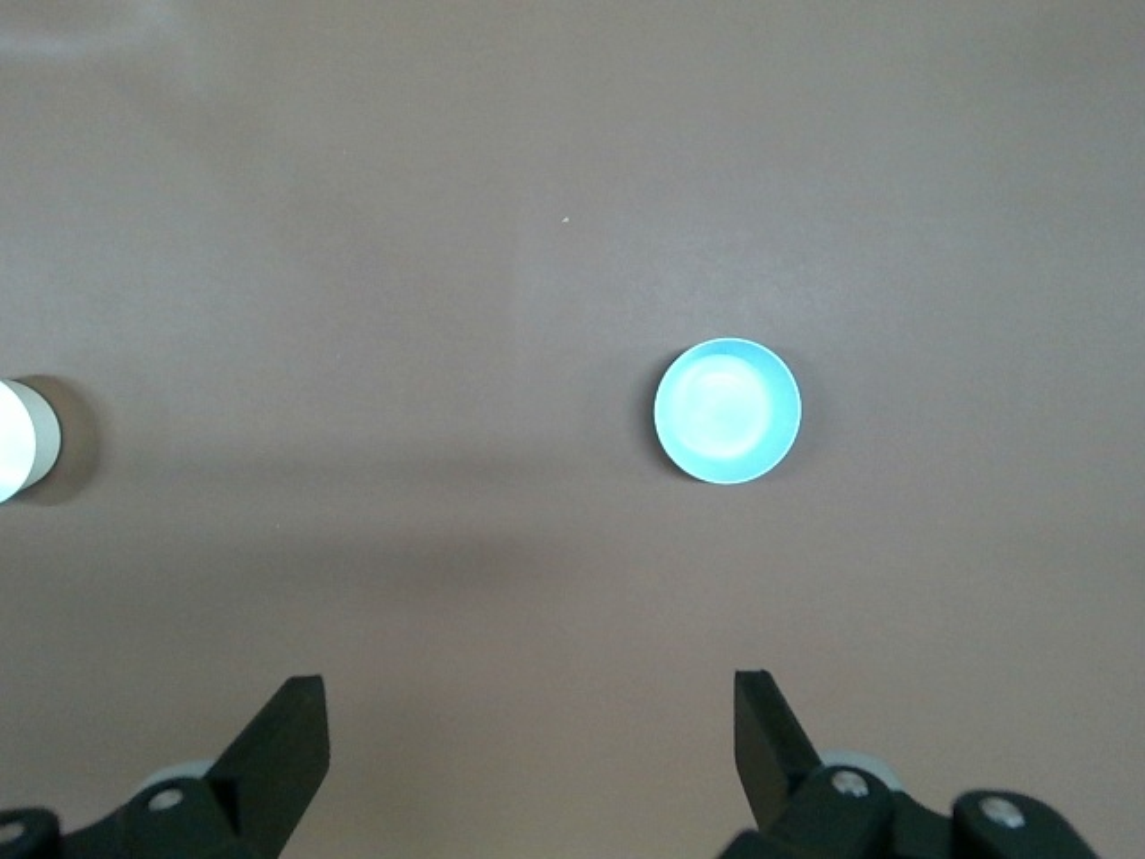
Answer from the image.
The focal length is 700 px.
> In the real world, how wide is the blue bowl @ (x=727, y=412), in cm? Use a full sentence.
The breadth of the blue bowl @ (x=727, y=412) is about 12.5 centimeters.
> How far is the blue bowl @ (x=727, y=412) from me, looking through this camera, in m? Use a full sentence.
The blue bowl @ (x=727, y=412) lies at roughly 0.609 meters from the camera.
